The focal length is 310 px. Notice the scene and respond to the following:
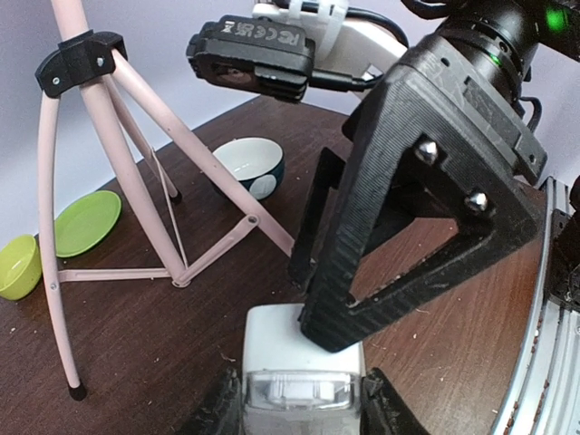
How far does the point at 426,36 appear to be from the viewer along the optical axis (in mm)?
77

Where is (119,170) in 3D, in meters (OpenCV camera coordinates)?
(-0.135, -0.042, 0.200)

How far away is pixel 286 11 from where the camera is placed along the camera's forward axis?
0.10 metres

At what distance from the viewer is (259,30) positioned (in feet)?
0.34

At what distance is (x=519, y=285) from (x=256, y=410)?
378mm

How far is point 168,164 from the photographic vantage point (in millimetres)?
540

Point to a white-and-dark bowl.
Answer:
(254, 165)

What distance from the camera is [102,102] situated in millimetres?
163

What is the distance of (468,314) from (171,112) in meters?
0.34

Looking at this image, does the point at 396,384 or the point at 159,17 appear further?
the point at 159,17

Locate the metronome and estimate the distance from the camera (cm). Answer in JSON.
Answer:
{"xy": [290, 362], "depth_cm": 8.4}

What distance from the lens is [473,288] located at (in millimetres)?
320

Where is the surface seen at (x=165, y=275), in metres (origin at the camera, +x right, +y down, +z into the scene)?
(-0.143, 0.052, 0.306)

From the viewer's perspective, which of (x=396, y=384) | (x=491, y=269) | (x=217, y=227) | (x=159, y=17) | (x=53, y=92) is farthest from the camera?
(x=159, y=17)

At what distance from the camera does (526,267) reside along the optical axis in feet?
1.08

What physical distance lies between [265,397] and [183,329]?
10.35 inches

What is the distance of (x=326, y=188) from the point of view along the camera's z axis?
16.4cm

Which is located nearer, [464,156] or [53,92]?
[464,156]

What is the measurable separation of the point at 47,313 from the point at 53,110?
329 millimetres
